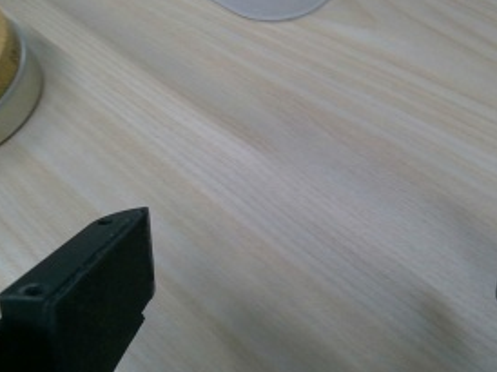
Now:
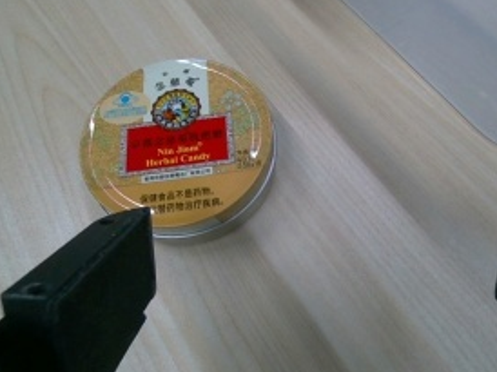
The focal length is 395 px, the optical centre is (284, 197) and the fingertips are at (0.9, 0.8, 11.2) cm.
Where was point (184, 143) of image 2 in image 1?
out of view
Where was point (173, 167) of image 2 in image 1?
out of view
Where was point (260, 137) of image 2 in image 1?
out of view
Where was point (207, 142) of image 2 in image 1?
out of view
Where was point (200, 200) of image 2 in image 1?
out of view
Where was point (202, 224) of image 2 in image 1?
out of view
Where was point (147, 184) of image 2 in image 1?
out of view
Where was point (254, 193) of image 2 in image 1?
[0, 92]
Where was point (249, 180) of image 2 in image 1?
out of view
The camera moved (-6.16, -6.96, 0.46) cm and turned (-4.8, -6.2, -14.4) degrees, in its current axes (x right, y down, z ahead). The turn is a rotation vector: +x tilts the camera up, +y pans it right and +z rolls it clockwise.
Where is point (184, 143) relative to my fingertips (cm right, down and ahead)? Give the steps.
In image 1: out of view, so can't triangulate
Depth ≈ 14.0 cm
Right of the camera = (x − centre x) × depth / focal length = (184 − 284) × 14.0 / 395 = -3.5 cm
Down from the camera = (y − centre y) × depth / focal length = (143 − 197) × 14.0 / 395 = -1.9 cm
Offset = (right, down, depth) − fingertips = (-3.5, -1.9, 14.0) − (0.9, 0.8, 11.2) = (-4.4, -2.7, 2.8) cm
If I closed now, would that point be between the fingertips? no
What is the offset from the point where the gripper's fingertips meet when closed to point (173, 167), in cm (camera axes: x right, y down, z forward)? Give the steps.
In image 1: out of view, so can't triangulate
Depth ≈ 13.6 cm
Right of the camera = (x − centre x) × depth / focal length = (173 − 284) × 13.6 / 395 = -3.8 cm
Down from the camera = (y − centre y) × depth / focal length = (167 − 197) × 13.6 / 395 = -1.0 cm
Offset = (right, down, depth) − fingertips = (-3.8, -1.0, 13.6) − (0.9, 0.8, 11.2) = (-4.7, -1.8, 2.4) cm
If I closed now, would that point be between the fingertips? no
